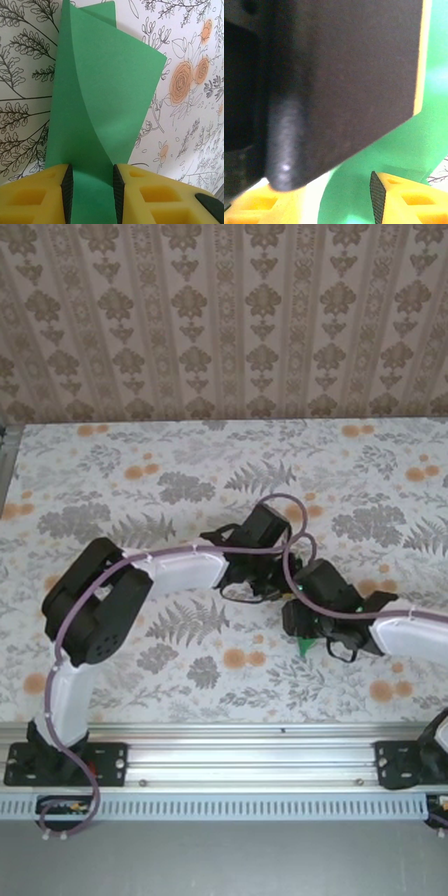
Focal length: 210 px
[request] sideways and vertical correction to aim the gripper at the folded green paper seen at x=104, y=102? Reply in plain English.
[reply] Aiming the tool tip at the folded green paper seen at x=104, y=102 without moving forward requires 0.7 cm to the right and 1.6 cm up.
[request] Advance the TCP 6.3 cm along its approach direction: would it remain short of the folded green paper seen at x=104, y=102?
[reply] no
